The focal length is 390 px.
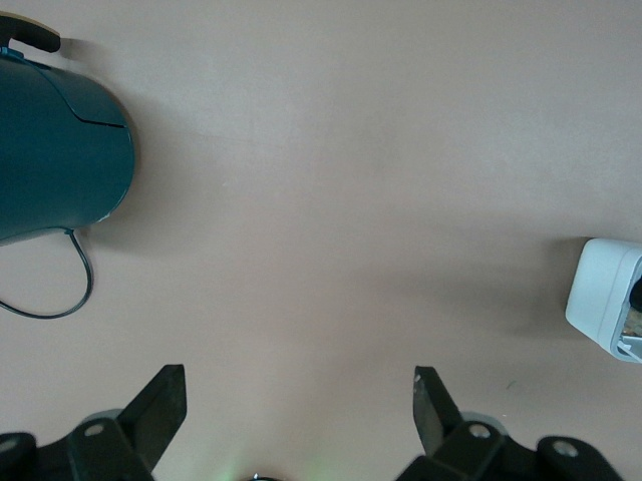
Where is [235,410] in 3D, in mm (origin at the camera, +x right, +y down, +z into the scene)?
(-156, 290, 677)

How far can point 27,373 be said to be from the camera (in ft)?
2.225

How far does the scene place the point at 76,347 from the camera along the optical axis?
0.664 meters

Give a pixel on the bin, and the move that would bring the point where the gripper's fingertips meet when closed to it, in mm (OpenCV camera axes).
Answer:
(605, 302), offset (392, 16, 358)

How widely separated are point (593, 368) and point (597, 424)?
106 millimetres

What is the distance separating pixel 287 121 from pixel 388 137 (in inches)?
6.01

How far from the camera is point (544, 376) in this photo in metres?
0.643

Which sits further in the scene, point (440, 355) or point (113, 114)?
point (440, 355)

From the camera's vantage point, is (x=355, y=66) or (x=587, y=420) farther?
(x=587, y=420)

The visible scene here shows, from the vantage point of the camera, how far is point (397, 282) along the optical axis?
0.620 meters

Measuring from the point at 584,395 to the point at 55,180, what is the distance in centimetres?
83.3

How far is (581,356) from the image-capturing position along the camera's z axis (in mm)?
634

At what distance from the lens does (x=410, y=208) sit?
1.959 feet

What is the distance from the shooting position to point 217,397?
2.210 ft

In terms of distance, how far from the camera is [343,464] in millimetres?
692

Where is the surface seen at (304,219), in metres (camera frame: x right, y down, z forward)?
(-0.031, -0.039, 0.606)

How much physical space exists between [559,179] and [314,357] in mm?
473
